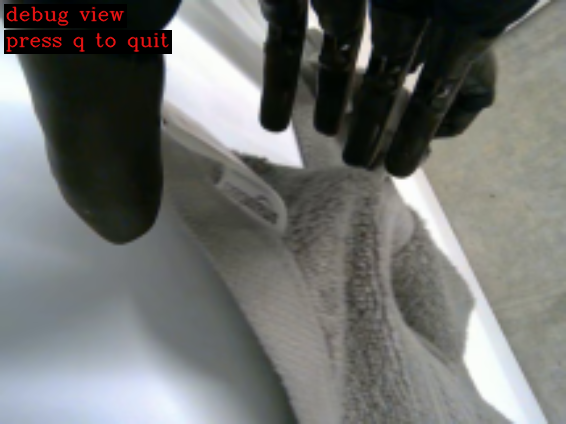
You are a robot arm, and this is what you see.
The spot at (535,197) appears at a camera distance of sixty-six centimetres.
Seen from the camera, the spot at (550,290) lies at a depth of sixty centimetres.
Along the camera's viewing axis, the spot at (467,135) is eighty centimetres out.
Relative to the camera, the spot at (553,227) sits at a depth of sixty-three centimetres.
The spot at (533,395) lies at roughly fifty-six centimetres from the camera.
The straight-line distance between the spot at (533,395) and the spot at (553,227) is twenty-nine centimetres.
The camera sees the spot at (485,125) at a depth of seventy-eight centimetres.
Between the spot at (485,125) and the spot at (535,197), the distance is twenty centimetres.
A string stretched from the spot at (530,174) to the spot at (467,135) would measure seventeen centimetres.
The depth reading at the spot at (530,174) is sixty-eight centimetres.
